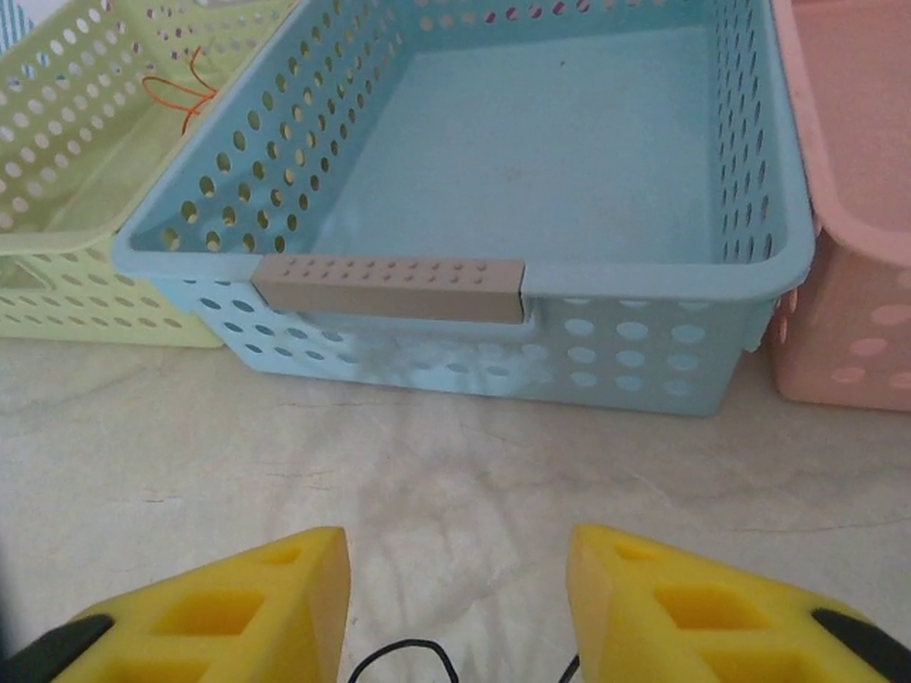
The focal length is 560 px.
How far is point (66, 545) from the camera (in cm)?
22.3
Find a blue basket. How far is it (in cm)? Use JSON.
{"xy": [605, 148], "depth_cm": 28.6}
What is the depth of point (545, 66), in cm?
34.5
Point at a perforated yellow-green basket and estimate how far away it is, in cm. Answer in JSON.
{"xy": [87, 141], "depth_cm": 39.6}
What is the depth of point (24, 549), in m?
0.226
